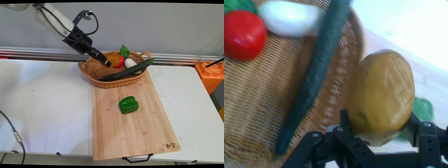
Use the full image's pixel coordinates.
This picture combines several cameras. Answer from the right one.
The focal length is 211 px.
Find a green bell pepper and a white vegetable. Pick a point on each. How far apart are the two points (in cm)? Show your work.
Green bell pepper: at (423, 108), depth ~ 37.1 cm
White vegetable: at (291, 17), depth ~ 35.2 cm
Difference in the image plane ~ 27.3 cm
Depth difference = 37.1 - 35.2 = 1.9 cm
Straight-line distance = sqrt(difference in the image plane**2 + depth difference**2) = sqrt(27.3**2 + 1.9**2) = 27.4 cm
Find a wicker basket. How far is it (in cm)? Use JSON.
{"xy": [255, 105], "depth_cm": 33.9}
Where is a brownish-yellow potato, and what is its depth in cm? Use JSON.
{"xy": [383, 94], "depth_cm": 14.5}
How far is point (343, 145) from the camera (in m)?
0.118
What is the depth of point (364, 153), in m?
0.107
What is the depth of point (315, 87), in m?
0.332
